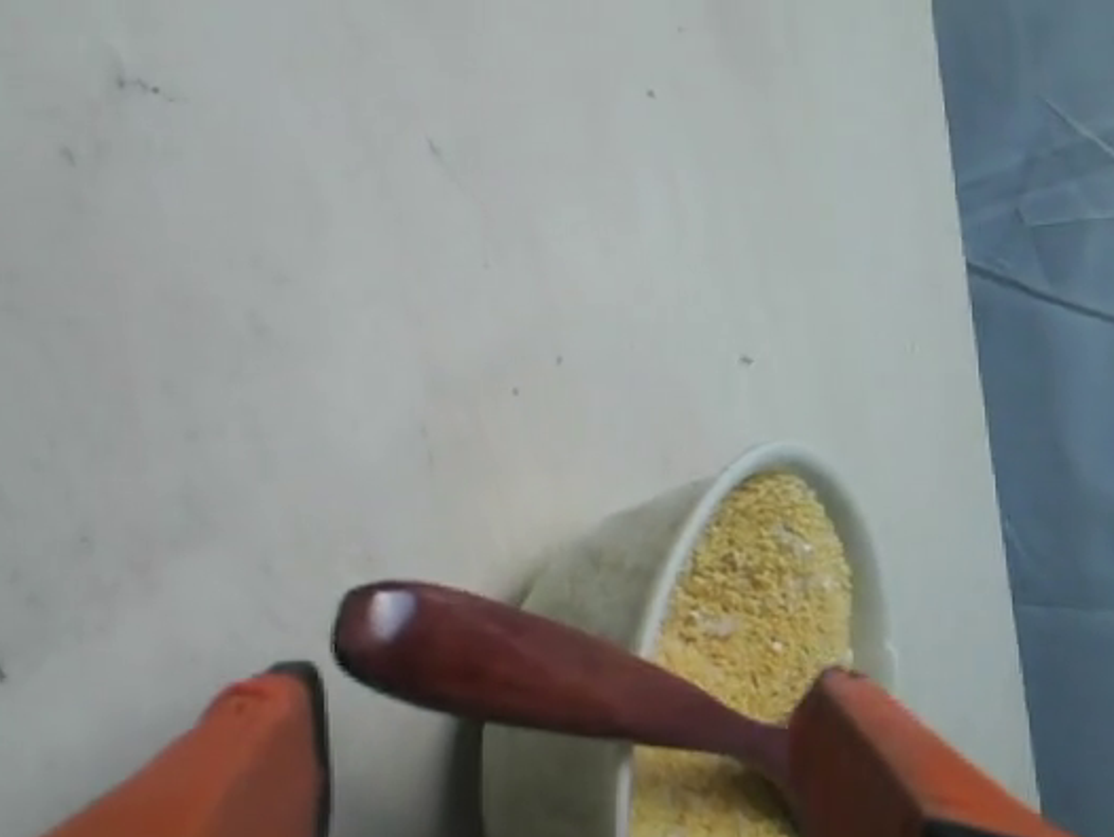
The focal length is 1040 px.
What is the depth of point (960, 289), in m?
0.49
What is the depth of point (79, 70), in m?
0.15
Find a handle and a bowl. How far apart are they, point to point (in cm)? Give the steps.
Handle: pixel (454, 651), depth ≈ 12.3 cm
Bowl: pixel (553, 789), depth ≈ 17.1 cm
Offset across the image ≈ 3.3 cm
Depth offset = 17.1 - 12.3 = 4.8 cm
Total distance = sqrt(offset across the image^2 + depth offset^2) = sqrt(3.3^2 + 4.8^2) = 5.8 cm
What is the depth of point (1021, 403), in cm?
63.1
